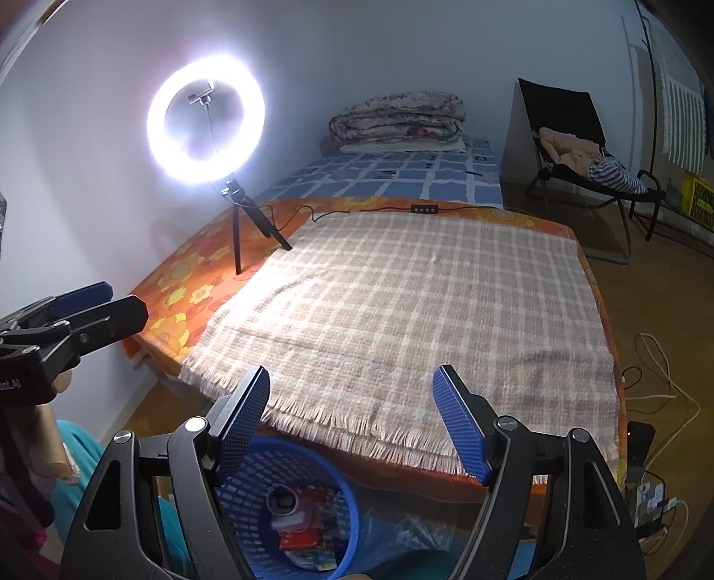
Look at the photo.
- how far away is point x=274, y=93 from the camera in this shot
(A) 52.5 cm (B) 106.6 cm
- B
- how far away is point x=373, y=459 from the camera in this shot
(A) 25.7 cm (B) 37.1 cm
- A
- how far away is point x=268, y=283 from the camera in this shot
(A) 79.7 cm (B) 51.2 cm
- B
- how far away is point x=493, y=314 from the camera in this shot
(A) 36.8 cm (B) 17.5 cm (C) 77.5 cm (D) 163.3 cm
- A
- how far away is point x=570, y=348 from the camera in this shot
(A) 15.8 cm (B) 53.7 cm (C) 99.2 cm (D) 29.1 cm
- D
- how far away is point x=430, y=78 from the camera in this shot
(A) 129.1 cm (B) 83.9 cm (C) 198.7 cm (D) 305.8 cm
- A
